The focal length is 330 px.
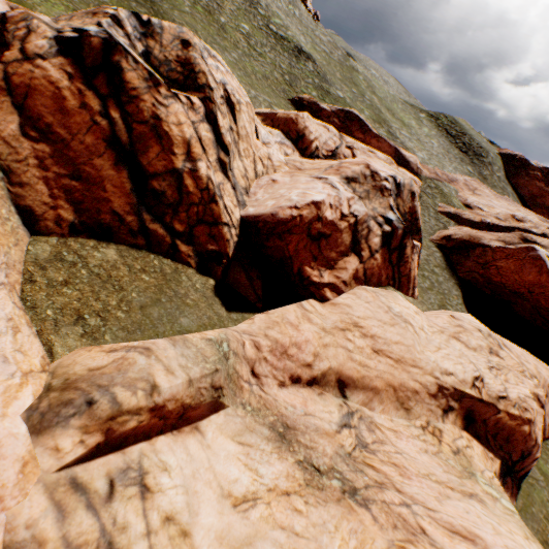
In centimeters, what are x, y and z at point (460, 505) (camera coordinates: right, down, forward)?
(581, 722, 1013)

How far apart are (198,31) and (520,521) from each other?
42.7 meters

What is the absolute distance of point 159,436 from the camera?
963cm

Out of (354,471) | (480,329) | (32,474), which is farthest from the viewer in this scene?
(480,329)

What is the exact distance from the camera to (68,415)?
8.05m

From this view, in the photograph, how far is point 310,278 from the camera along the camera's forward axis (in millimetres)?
17904

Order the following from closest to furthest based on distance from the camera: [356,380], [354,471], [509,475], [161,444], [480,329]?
[161,444]
[354,471]
[356,380]
[509,475]
[480,329]

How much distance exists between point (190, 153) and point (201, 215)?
2943mm

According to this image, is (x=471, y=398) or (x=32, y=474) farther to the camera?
(x=471, y=398)

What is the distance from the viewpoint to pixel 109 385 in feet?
29.1

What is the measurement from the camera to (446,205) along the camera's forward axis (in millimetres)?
39482

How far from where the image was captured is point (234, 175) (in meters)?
18.8

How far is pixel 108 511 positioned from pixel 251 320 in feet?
30.8

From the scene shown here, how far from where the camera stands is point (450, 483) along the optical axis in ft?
37.7

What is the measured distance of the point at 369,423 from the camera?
1337 centimetres

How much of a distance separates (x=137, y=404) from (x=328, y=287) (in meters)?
11.9

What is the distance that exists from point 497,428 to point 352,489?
33.3 feet

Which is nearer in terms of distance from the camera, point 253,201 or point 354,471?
point 354,471

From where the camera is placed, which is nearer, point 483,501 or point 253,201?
point 483,501

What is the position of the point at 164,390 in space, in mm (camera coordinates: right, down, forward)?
(-3271, 3455, 9482)

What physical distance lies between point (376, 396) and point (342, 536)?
690 cm

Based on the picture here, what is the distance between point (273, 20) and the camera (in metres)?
48.6

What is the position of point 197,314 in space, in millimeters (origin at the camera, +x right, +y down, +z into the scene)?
(-3420, 1781, 14397)
